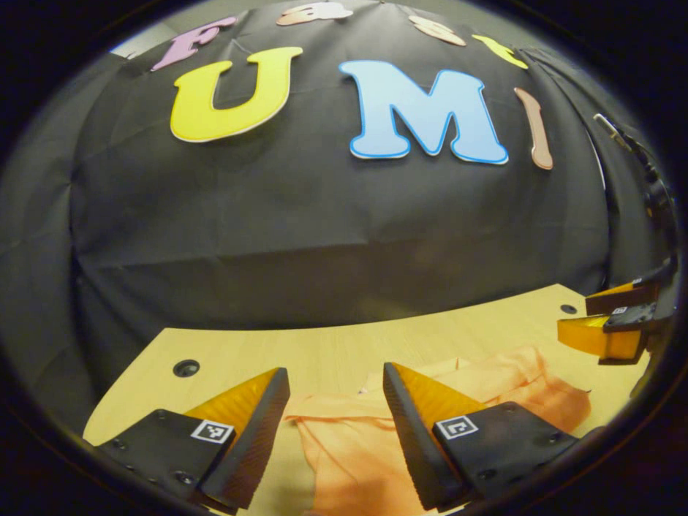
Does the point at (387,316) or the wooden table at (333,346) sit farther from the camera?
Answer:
The point at (387,316)
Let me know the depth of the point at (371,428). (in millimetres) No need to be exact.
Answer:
217 millimeters
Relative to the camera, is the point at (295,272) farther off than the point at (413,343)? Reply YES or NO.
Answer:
YES
